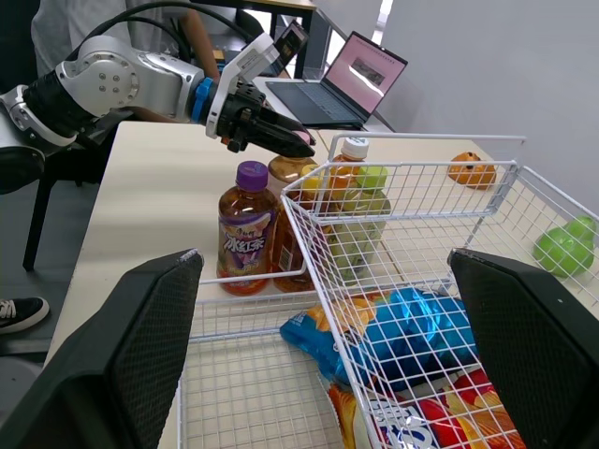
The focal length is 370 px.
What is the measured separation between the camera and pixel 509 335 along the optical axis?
0.076m

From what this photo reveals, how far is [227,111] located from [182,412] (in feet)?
0.884

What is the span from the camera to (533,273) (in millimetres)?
74

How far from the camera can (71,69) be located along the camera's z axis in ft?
1.084

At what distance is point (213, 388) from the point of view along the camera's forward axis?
321 mm

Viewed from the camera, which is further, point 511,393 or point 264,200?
point 264,200

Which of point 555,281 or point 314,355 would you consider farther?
point 314,355

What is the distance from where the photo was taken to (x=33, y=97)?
1.092 ft

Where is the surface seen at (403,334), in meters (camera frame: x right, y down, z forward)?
(0.079, 0.084, 0.283)

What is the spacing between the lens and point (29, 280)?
1103 mm

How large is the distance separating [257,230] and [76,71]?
21.8 centimetres

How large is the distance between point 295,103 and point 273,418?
991 mm

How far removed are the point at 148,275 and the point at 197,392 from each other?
0.933 ft

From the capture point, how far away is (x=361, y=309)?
28.9cm

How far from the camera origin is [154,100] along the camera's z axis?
36.3cm

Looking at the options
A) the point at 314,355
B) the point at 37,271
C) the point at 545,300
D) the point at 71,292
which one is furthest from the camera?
the point at 37,271

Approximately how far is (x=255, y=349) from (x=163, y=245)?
6.90 inches

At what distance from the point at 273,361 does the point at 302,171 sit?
0.187 metres

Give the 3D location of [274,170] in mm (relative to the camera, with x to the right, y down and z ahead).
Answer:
(-28, -58, 387)

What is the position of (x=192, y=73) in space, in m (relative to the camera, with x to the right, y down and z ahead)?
(-0.107, -0.149, 0.357)

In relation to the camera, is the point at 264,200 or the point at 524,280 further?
the point at 264,200

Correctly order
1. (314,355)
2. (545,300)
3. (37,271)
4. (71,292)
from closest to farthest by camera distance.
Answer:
(545,300) → (314,355) → (71,292) → (37,271)

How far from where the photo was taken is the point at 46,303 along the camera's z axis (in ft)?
3.386
